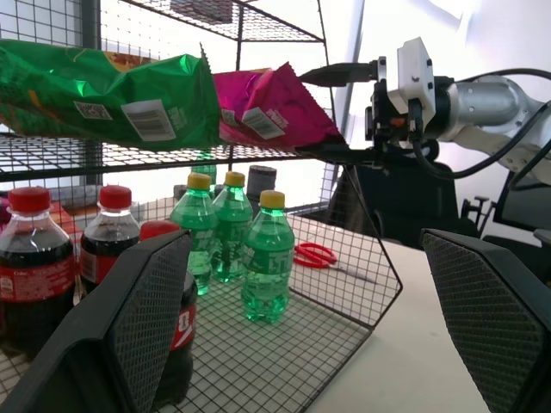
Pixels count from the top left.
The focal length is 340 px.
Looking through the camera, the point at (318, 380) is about 0.33 meters away.
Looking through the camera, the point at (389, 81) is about 0.30 meters away.
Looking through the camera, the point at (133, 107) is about 0.18 meters away.
